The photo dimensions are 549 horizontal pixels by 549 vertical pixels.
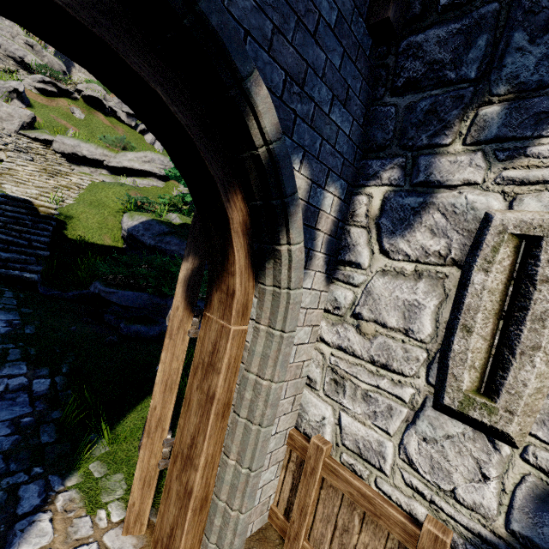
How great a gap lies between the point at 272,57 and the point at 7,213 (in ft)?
34.9

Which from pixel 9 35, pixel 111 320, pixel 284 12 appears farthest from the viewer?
pixel 9 35

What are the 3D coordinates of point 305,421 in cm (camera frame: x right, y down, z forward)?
(33, 153, 286)

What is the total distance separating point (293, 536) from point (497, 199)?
3.46m

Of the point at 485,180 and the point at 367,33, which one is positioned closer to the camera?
the point at 485,180

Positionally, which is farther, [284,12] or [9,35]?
[9,35]

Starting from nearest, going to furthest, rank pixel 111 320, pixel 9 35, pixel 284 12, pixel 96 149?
1. pixel 284 12
2. pixel 111 320
3. pixel 96 149
4. pixel 9 35

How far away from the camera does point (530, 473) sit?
174cm

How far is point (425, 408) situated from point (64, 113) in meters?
29.8

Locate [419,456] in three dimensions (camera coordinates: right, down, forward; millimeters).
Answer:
(1131, 1427, 2148)

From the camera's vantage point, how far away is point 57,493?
272 cm

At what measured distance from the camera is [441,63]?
2.30 meters

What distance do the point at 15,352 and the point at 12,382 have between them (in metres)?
0.75

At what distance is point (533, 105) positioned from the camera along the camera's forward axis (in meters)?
1.92

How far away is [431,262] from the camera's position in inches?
88.9

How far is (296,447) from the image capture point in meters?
2.80

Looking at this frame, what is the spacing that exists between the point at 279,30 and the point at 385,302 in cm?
219

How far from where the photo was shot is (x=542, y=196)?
1859mm

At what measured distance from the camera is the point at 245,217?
198 centimetres

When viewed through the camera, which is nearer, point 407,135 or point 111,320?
point 407,135

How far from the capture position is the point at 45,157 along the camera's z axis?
1645 cm

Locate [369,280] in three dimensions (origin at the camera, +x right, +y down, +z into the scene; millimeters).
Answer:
(896, 53, 2594)

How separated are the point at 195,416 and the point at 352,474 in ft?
4.90
